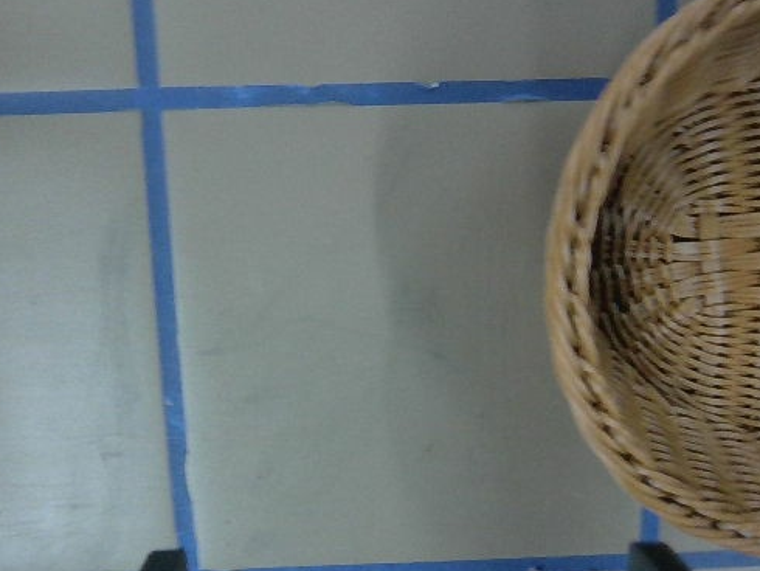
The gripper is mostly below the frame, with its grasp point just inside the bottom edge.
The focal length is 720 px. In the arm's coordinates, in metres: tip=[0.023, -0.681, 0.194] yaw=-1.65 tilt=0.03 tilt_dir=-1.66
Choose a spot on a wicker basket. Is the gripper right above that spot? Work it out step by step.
Wicker basket: pixel (697, 233)
Where the gripper would land: (364, 378)
Offset right in the image ≈ 0.155 m
Offset up in the image ≈ 0.065 m
Image right, in the arm's axes = (cos(yaw), sin(yaw)) = (cos(-1.65), sin(-1.65)) = (-0.079, -0.997)
Image up, in the arm's axes = (-sin(yaw), cos(yaw)) = (0.997, -0.079)
Move = offset right · image right + offset up · image up = 0.155 · (-0.079, -0.997) + 0.065 · (0.997, -0.079) = (0.053, -0.160) m
New position = tip + move = (0.023, -0.681) + (0.053, -0.160) = (0.076, -0.841) m
Length of the move = √(0.053² + (-0.160)²) = 0.169 m
Lined up (within 0.02 m)? 0.169 ≥ 0.02, so no
